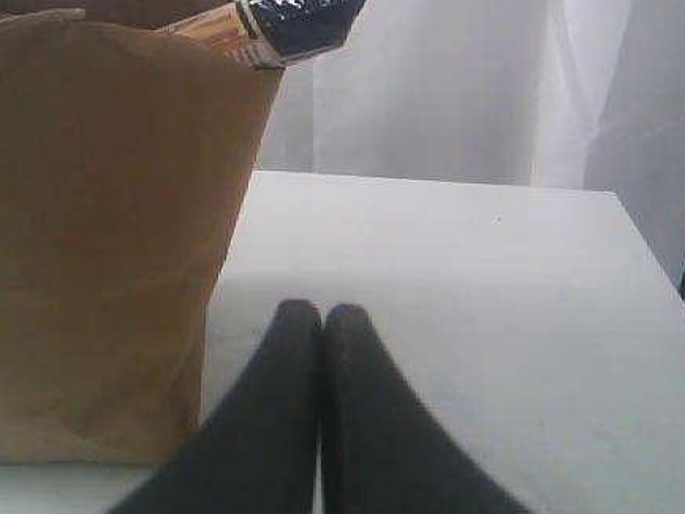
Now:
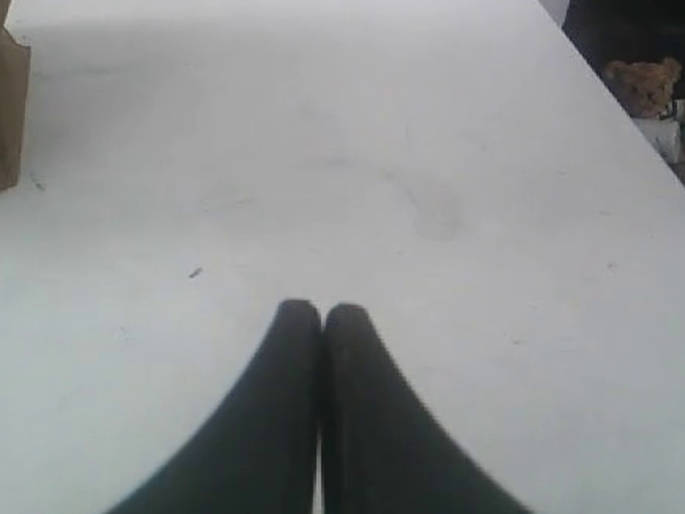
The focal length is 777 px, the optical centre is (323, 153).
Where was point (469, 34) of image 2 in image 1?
[599, 313]
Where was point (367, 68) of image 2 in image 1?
[502, 348]
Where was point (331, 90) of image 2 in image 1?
[469, 371]
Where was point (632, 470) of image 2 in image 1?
out of view
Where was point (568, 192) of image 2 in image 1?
out of view
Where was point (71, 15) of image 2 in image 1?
[239, 270]
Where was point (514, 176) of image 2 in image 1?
[648, 490]
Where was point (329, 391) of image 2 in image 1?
on the gripper
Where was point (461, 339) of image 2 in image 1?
out of view
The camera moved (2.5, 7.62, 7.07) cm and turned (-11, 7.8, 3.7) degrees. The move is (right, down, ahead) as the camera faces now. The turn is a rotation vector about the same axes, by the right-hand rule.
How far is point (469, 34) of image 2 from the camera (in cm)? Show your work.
In image 1: (599, 313)
Lens distortion: small
Without the rotation = (599, 313) rotated by (11, -7.8, -3.7) degrees = (485, 145)
Parallax in y = 145 - 34 = 111 px
Pixels from centre = 145 - 153 = -8 px
Depth = (focal length · move down - pixels from centre · move ahead) / parallax = (777 · 7.62 - (-8) · 7.07) / 111 = (5920.74 - (-56.56)) / 111 = 5977.3 / 111 = 53.8 cm
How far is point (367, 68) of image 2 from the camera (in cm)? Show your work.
In image 1: (502, 348)
Lens distortion: small
Without the rotation = (502, 348) rotated by (11, -7.8, -3.7) degrees = (397, 184)
Parallax in y = 184 - 68 = 116 px
Pixels from centre = 184 - 153 = 31 px
Depth = (focal length · move down - pixels from centre · move ahead) / parallax = (777 · 7.62 - 31 · 7.07) / 116 = (5920.74 - 219.17) / 116 = 5701.57 / 116 = 49.2 cm
